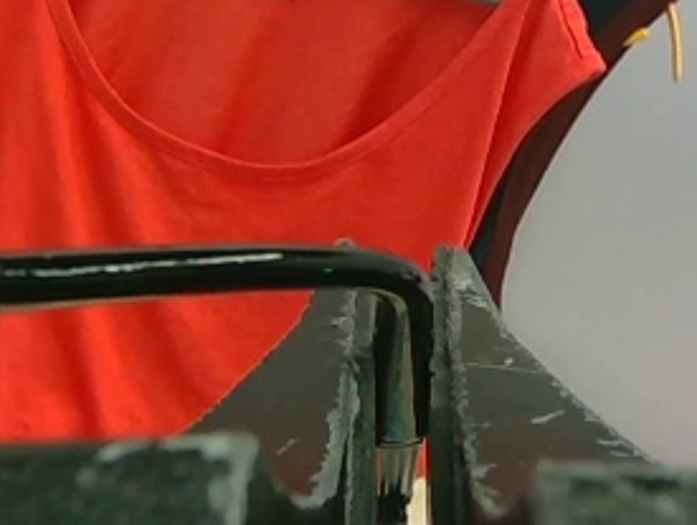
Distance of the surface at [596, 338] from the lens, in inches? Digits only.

38.4

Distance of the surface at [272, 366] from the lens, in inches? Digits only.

4.0

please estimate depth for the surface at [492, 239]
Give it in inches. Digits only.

23.7

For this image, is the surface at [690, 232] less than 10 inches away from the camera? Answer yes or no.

no

